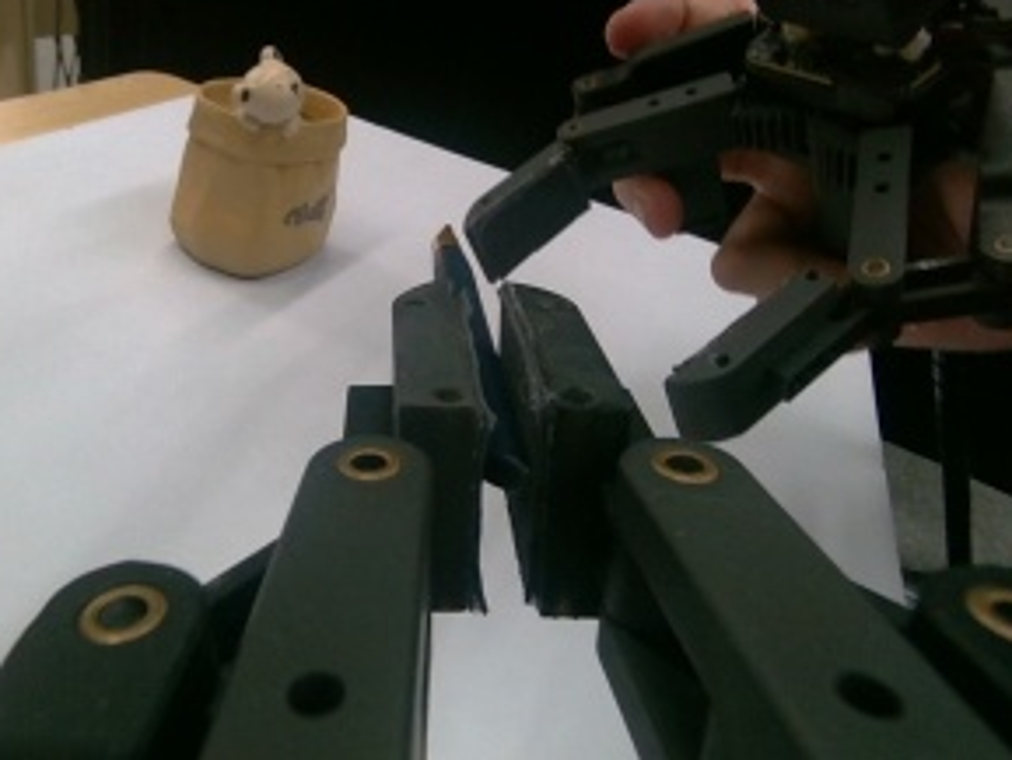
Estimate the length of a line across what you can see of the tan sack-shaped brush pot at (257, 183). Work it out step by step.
Actual span ≈ 7.1 cm
Opposite edges: (185, 168), (334, 190)
Span in the image = √((334 - 185)² + (190 - 168)²) = 151 px
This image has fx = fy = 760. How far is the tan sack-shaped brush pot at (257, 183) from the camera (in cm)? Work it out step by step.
Depth = focal length × actual span / span in the image = 760 × 7.1 / 151 = 35.7 cm
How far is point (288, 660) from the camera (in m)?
0.05
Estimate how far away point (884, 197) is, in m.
0.17
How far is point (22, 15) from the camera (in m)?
1.70
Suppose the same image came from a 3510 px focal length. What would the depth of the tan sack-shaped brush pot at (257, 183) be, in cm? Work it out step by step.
Depth = focal length × actual span / span in the image = 3510 × 7.1 / 151 = 165.0 cm
